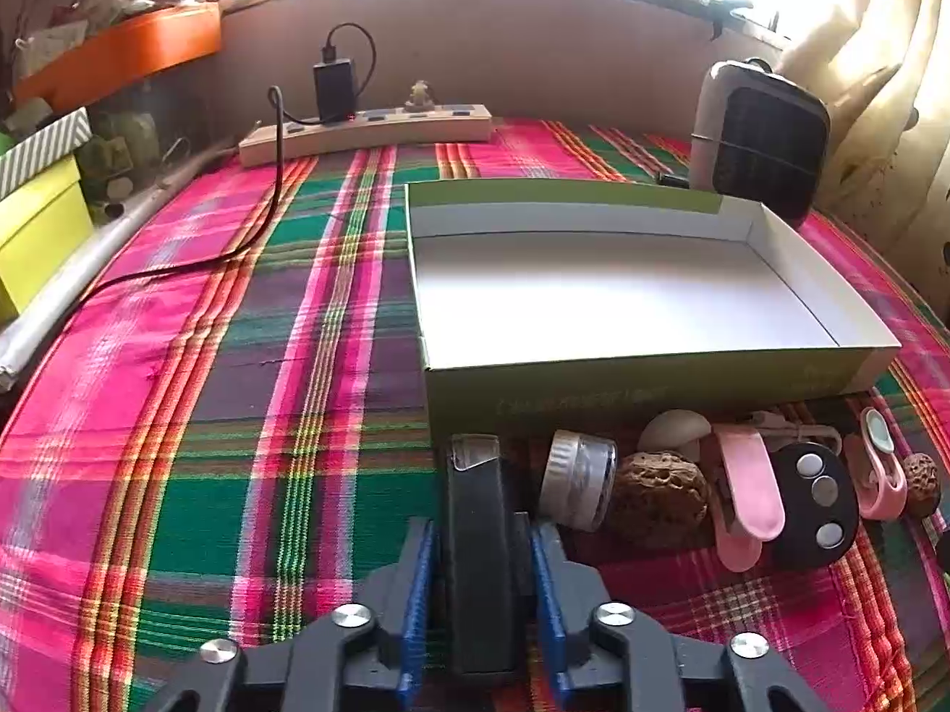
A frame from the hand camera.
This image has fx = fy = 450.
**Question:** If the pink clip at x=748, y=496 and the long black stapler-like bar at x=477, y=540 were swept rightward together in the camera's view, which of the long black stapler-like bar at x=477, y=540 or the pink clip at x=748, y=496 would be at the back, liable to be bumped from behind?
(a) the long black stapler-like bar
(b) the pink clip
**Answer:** a

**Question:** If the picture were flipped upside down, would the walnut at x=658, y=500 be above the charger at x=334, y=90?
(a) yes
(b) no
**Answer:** a

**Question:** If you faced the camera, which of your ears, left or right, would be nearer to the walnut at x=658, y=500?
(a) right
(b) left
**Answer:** b

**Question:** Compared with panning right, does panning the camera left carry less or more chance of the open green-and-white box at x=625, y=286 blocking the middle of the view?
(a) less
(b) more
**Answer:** a

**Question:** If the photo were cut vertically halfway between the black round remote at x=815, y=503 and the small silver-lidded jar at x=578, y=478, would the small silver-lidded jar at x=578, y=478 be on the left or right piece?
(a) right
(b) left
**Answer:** b

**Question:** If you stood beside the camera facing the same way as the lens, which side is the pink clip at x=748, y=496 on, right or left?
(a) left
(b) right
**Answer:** b

